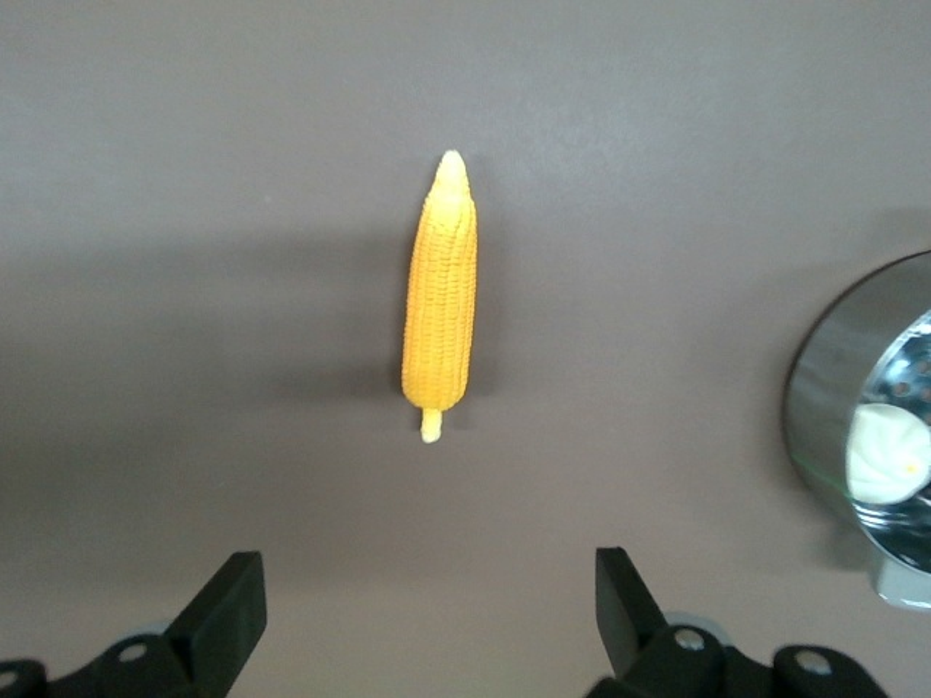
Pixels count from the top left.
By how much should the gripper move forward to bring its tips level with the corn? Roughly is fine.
approximately 9 in
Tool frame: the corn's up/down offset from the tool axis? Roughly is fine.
3 in up
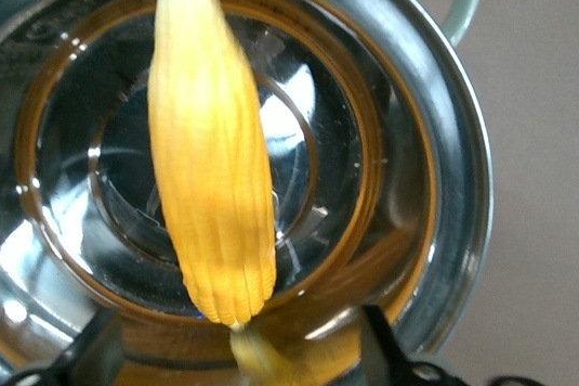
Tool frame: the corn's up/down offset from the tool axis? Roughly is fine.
2 in up
